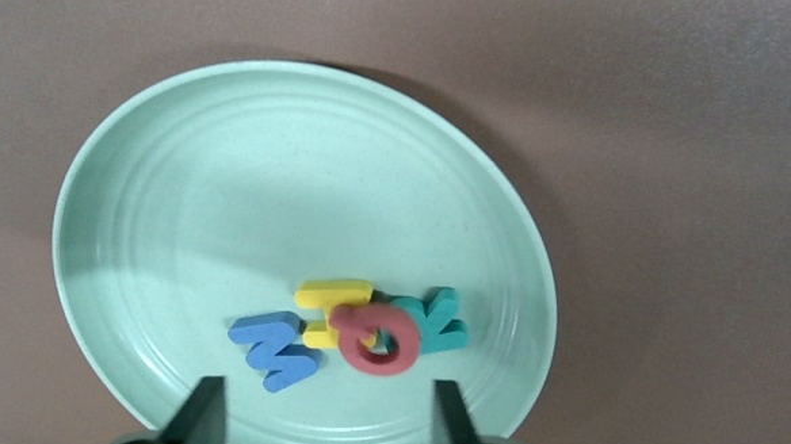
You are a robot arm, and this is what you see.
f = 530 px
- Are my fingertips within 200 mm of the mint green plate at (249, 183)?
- yes
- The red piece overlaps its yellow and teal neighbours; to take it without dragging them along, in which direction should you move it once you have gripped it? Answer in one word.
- up
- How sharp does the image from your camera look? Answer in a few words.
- slightly soft and grainy
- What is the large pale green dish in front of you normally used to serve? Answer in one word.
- food
